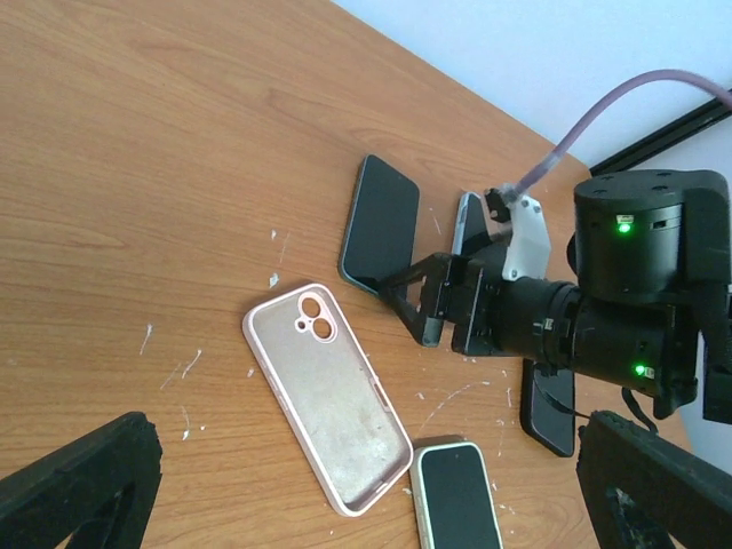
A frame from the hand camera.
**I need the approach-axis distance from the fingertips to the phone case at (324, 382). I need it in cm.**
18.3 centimetres in the pointing direction.

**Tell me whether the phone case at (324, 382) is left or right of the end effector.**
The answer is left.

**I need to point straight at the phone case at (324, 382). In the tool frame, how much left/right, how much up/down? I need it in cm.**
Move the gripper 3.0 centimetres left and 12.9 centimetres down.

